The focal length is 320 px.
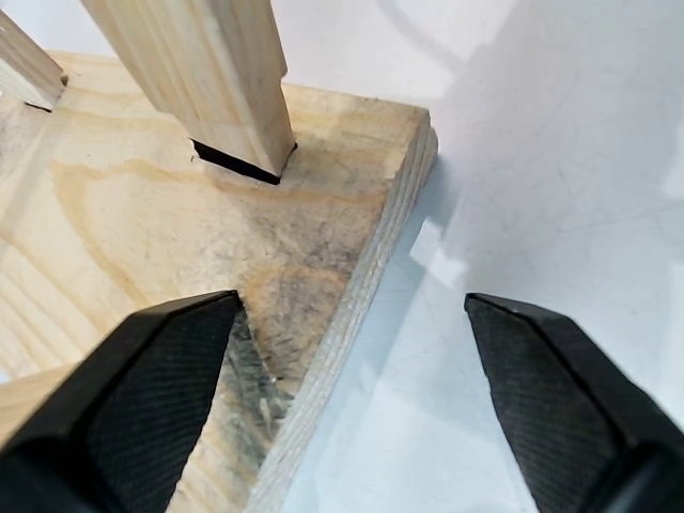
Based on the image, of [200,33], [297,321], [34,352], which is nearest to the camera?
[200,33]

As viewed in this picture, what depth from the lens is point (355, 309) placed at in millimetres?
101

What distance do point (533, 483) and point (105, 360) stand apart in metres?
0.086

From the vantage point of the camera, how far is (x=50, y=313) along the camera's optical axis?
12.0cm

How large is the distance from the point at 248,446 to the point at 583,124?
0.148 meters

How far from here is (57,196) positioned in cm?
13.3

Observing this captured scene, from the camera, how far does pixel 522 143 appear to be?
0.381ft

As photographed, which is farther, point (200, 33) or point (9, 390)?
point (9, 390)

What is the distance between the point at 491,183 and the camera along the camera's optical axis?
115 mm

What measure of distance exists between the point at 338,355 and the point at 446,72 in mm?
120

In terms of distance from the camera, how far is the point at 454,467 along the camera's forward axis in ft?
0.323

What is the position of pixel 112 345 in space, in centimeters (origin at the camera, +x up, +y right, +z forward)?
(-1.3, -4.4, 6.1)

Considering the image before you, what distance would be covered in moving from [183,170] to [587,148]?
0.459ft

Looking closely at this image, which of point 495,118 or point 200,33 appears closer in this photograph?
point 200,33

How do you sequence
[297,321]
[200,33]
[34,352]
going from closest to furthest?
[200,33], [297,321], [34,352]

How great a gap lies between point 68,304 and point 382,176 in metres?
0.121

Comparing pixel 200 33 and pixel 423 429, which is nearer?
pixel 200 33

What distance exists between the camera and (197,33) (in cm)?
6.3

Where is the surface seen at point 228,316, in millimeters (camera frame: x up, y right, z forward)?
(-11, -34, 91)

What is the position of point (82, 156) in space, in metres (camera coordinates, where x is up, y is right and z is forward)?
(0.051, -0.110, 0.134)

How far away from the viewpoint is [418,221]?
0.390 feet

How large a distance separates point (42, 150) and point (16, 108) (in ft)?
0.125

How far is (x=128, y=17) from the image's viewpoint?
6.7 centimetres
